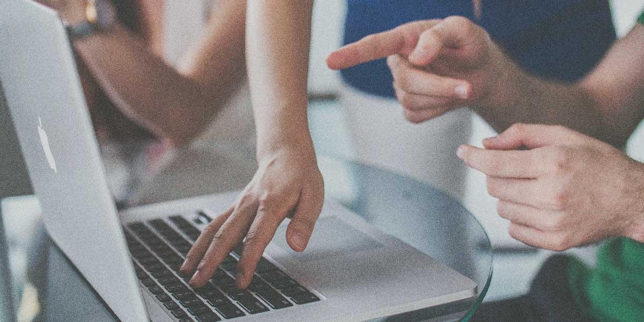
**Depth estimate for the laptop trackpad, please. Round it.**
approx. 32 inches

